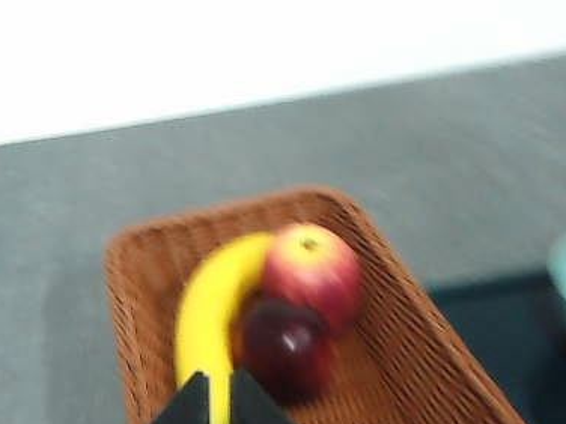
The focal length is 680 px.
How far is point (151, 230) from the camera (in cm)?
51.9
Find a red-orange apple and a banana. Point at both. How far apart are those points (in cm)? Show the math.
Red-orange apple: at (310, 269), depth ≈ 44.3 cm
Banana: at (228, 274), depth ≈ 48.2 cm
Offset across the image ≈ 5.4 cm
Depth offset = 48.2 - 44.3 = 3.9 cm
Total distance = sqrt(offset across the image^2 + depth offset^2) = sqrt(5.4^2 + 3.9^2) = 6.7 cm
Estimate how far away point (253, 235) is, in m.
0.532
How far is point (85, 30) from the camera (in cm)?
73.1
